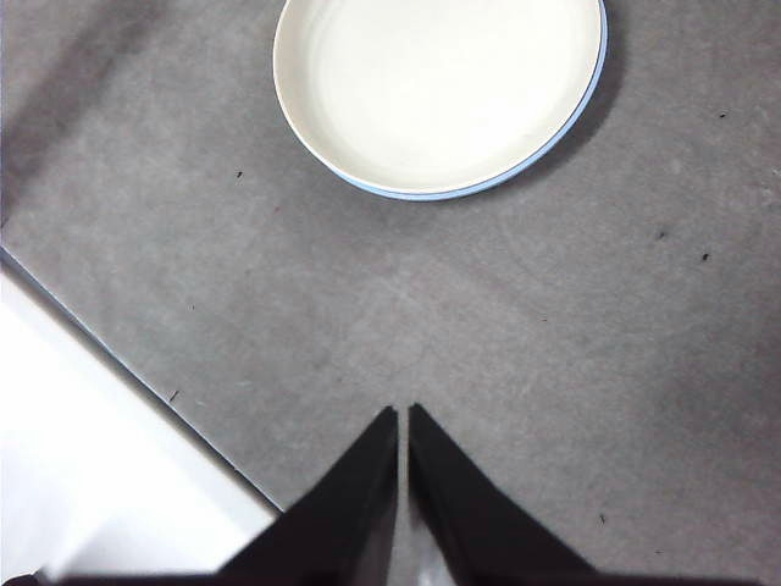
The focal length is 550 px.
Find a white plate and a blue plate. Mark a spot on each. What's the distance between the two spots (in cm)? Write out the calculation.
White plate: at (432, 89), depth ~ 36.1 cm
Blue plate: at (574, 119), depth ~ 31.0 cm
Difference across the image ~ 8.4 cm
Depth difference = 36.1 - 31.0 = 5.1 cm
Straight-line distance = sqrt(difference across the image**2 + depth difference**2) = sqrt(8.4**2 + 5.1**2) = 9.8 cm
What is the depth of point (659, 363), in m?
0.29
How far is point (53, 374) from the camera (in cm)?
38.9
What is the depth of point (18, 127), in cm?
46.4
